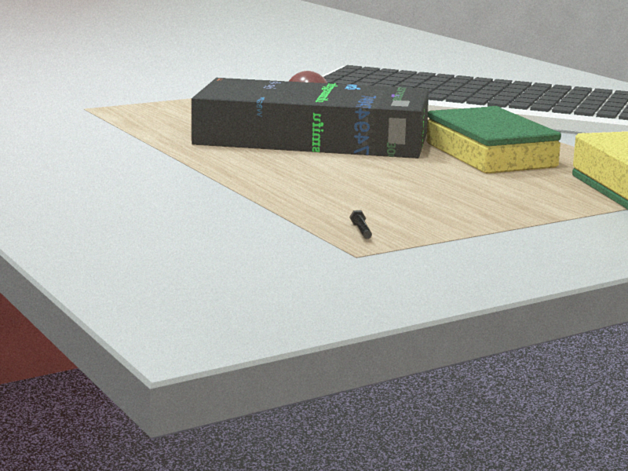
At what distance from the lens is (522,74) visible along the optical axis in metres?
1.34

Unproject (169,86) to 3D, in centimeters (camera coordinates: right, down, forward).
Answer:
(-14.1, -14.5, 124.5)

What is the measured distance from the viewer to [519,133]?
0.97 meters

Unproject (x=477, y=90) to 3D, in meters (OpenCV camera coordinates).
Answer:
(0.151, -0.133, 1.178)

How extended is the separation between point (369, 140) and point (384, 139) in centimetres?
1.2

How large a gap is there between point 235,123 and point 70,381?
4.903 ft

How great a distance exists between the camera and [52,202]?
0.87m

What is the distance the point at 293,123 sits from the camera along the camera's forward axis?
1.01 metres

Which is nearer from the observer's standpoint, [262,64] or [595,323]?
[595,323]

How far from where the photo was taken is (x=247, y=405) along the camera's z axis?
630 millimetres

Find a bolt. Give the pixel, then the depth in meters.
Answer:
(360, 223), 0.816 meters

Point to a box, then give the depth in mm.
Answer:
[311, 117], 1004 mm

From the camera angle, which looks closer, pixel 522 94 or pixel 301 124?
pixel 301 124

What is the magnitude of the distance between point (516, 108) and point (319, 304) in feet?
1.56

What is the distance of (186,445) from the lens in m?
2.18

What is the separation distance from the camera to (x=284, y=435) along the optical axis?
2222mm

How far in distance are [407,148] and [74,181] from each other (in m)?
0.26

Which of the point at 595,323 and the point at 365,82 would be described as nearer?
the point at 595,323

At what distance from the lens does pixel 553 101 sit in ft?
3.72
